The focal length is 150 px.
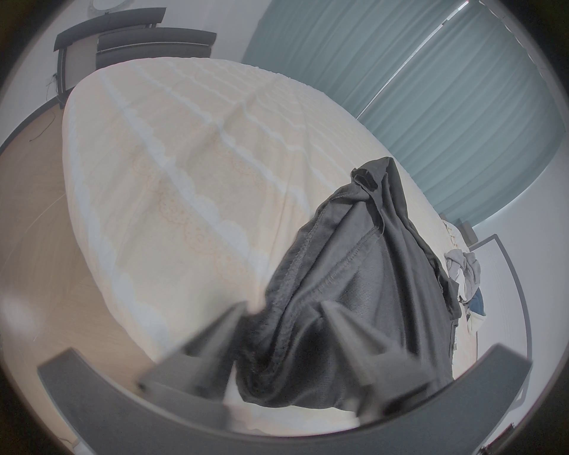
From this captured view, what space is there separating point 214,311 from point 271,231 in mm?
70

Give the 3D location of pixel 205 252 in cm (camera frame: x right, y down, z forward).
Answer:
(-5.0, 1.6, 9.1)

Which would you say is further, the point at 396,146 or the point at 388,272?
the point at 396,146

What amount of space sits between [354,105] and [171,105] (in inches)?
63.70

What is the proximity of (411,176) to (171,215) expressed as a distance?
180.5 cm

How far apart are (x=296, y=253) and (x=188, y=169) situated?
0.366ft

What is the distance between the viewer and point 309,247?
126mm

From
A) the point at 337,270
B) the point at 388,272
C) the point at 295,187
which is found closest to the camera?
the point at 337,270

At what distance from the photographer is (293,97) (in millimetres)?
376

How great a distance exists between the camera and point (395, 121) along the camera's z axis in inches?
40.44

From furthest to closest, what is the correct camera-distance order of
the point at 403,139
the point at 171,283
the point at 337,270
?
the point at 403,139 → the point at 337,270 → the point at 171,283

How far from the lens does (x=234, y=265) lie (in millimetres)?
96

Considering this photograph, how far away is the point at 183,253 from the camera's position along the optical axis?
0.084 meters

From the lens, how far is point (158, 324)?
0.062 meters

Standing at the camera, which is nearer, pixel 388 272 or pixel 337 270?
pixel 337 270

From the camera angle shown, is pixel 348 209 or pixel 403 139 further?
pixel 403 139

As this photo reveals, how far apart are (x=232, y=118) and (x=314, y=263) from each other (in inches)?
8.00

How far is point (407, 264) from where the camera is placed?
0.630 ft

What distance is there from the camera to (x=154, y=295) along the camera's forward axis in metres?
0.067

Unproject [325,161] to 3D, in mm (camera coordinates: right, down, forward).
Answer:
(66, -103, 227)

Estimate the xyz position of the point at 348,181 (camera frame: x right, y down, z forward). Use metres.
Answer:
(0.107, -0.076, 0.238)

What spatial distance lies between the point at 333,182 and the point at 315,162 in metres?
0.039

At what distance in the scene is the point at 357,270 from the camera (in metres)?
0.151
